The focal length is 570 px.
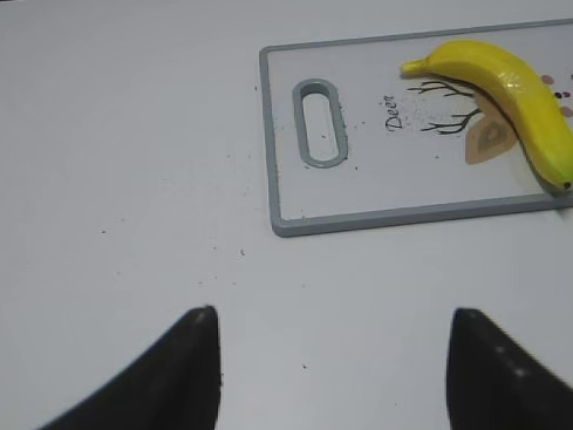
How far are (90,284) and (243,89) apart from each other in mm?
224

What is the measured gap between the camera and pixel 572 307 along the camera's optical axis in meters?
0.37

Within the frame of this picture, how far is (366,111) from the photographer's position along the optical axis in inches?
19.54

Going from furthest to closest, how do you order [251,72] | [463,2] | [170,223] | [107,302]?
[463,2]
[251,72]
[170,223]
[107,302]

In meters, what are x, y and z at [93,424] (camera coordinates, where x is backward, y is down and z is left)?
(-0.078, 0.027, 0.025)

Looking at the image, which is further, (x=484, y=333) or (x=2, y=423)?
(x=2, y=423)

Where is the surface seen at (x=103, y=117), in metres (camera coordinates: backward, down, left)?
(-0.522, -0.087, 0.162)

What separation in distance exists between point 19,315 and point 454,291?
29.3 centimetres

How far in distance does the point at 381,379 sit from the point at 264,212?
155 mm

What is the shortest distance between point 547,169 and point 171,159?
296mm

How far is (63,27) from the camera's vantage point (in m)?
0.61

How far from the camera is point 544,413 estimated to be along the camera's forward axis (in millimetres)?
79

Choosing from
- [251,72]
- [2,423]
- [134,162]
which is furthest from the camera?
[251,72]

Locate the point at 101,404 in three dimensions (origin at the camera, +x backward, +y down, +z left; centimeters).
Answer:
(-8.3, 2.6, 2.6)

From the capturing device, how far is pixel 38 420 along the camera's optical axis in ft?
1.18

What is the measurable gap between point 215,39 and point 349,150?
21.2 centimetres

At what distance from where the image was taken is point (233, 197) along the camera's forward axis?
45.4cm

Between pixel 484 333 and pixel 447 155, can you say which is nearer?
pixel 484 333

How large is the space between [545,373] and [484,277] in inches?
12.48

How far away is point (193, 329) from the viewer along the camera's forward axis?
0.346 ft

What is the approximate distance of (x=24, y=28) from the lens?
61.8 cm

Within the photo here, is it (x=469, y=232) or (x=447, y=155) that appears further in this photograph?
(x=447, y=155)

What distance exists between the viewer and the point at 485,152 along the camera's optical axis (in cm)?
45.5
